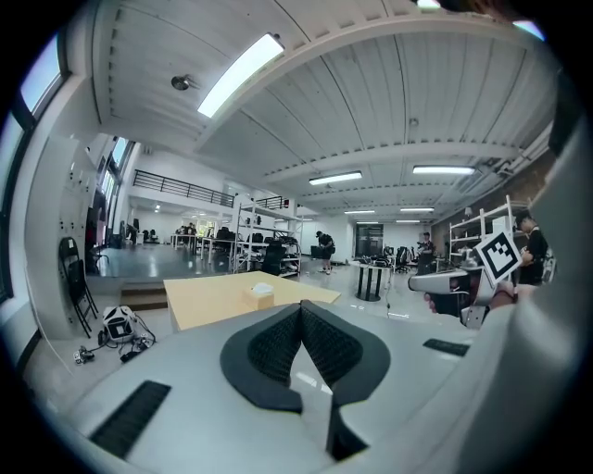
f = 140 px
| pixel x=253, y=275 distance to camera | 1.38 metres |
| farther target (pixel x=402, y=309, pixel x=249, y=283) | Pixel x=402, y=309 |
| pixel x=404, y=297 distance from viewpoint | 2.47 metres |
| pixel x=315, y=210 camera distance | 5.39 metres |
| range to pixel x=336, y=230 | 5.54 metres |
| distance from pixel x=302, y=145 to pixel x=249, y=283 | 2.31 metres |
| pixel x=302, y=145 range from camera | 2.18 metres |
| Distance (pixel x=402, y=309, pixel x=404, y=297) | 0.70 metres |
